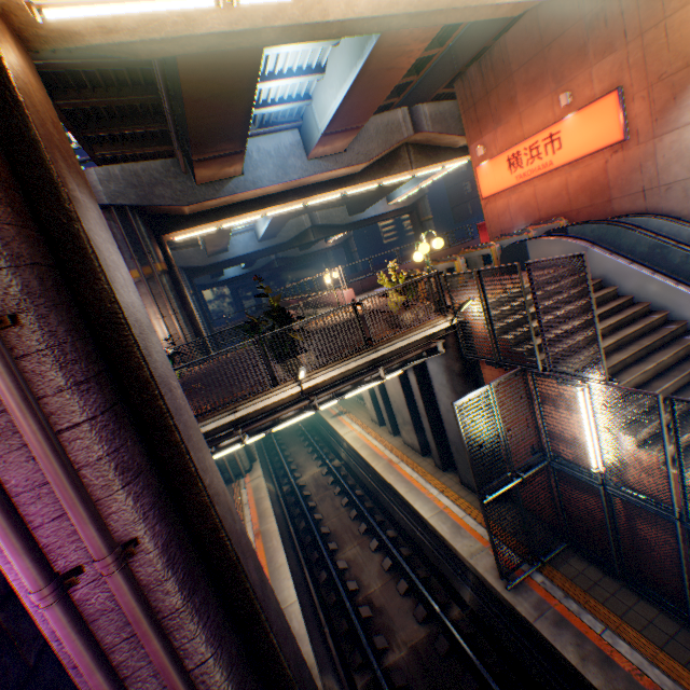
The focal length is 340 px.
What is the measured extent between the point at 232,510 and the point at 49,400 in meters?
3.48

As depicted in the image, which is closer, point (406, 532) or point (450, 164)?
point (406, 532)

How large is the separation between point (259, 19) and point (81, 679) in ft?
29.8

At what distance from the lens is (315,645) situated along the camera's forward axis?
9039mm

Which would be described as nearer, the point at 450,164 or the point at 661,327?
the point at 661,327

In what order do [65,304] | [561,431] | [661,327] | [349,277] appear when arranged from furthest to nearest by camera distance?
[349,277]
[661,327]
[561,431]
[65,304]

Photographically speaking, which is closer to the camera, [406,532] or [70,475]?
[70,475]

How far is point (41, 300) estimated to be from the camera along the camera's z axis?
333 cm

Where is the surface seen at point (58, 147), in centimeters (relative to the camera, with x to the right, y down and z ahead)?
(-353, -244, 426)

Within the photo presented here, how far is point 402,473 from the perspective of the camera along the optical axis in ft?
45.1

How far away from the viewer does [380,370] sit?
29.0 feet

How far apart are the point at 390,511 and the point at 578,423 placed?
28.2 feet

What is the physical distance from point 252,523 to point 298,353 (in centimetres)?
887

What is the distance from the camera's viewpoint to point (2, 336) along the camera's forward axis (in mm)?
2965

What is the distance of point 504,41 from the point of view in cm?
1408

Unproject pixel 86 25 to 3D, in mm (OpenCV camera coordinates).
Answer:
(-3485, -4314, 4656)

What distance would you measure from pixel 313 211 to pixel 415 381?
34095mm

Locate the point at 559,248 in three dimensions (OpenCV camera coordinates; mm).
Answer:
(6547, -2952, 10555)

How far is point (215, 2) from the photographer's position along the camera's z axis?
4824 mm

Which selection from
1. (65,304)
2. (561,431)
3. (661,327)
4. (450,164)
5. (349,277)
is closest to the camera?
(65,304)

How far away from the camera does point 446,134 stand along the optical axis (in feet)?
64.3

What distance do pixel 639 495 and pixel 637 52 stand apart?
512 inches

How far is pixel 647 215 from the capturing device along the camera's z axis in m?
11.8
